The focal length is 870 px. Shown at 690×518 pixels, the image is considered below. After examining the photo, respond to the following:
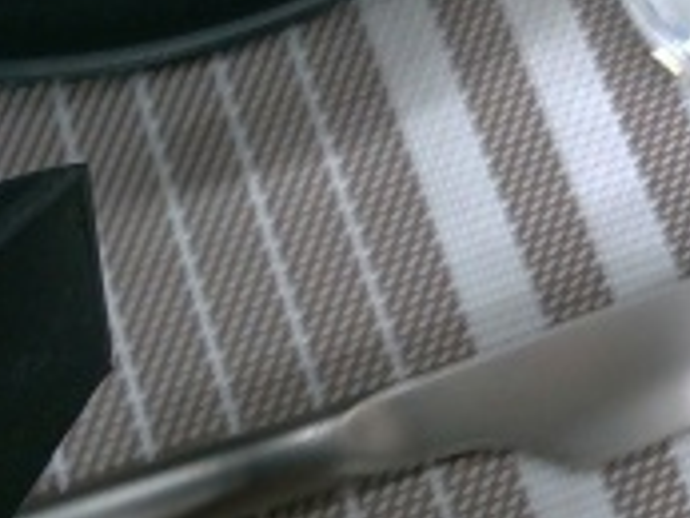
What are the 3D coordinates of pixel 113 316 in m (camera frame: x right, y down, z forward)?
(-0.034, 0.008, 0.137)

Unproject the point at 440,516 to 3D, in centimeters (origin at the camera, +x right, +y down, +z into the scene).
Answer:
(1.4, 3.7, 12.9)

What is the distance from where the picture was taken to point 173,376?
135 millimetres

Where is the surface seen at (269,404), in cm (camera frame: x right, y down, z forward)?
(-1.1, 2.1, 13.3)

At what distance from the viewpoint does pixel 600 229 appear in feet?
0.437

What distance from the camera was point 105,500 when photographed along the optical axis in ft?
0.418

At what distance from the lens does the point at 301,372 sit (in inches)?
5.26

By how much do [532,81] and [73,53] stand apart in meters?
0.069

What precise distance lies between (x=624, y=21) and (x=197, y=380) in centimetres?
8.9

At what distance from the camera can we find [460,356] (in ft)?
0.434

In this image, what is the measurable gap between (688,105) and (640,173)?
0.014m

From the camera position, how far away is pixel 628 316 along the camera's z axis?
0.414 ft

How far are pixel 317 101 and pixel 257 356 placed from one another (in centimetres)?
4.1

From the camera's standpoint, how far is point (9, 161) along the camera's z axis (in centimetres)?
14.1

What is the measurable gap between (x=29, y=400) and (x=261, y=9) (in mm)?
60

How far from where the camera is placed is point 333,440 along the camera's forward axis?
12.6 cm

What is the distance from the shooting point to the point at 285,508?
0.131 meters

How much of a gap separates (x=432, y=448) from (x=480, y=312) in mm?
21
